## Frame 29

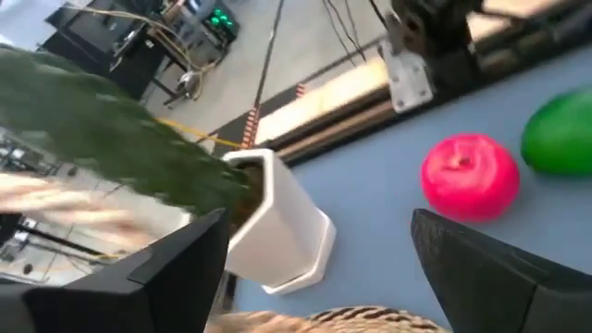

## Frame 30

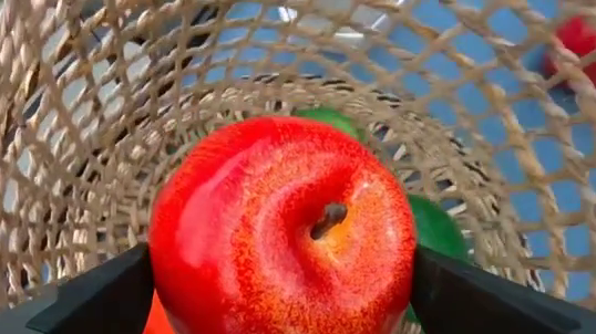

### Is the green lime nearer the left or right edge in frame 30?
Right.

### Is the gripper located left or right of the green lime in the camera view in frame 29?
Left.

